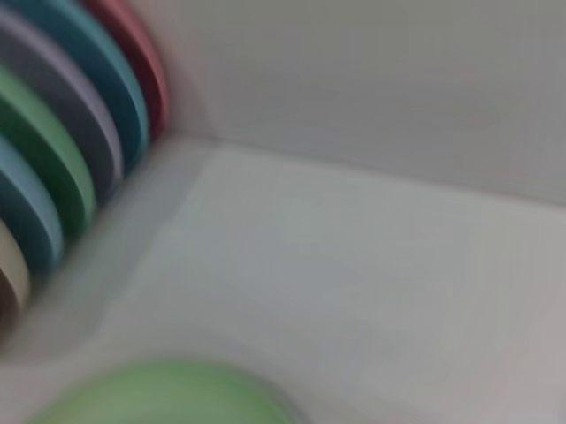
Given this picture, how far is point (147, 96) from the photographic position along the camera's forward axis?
410 mm

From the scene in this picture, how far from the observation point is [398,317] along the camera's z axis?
35.9 centimetres

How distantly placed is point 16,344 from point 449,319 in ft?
0.976

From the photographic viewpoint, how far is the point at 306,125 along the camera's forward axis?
0.428 metres

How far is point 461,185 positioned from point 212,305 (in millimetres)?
214

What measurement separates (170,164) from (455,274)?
26.1 cm

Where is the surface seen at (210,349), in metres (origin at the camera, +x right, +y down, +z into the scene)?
(-0.052, 0.090, 0.355)

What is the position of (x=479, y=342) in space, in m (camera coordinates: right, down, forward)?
(0.121, 0.082, 0.342)

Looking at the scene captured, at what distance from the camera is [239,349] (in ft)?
1.163

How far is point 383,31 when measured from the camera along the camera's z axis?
1.128ft

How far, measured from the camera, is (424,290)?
371 millimetres

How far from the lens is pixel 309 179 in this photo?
458 millimetres

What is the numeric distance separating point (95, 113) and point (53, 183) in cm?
5.4

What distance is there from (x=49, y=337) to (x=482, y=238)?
317 mm

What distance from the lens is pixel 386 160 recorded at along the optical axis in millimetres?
431

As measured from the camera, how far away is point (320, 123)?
0.421 metres

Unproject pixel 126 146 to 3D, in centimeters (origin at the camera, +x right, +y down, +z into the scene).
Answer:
(-12.2, -5.1, 40.5)

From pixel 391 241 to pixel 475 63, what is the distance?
13.8cm
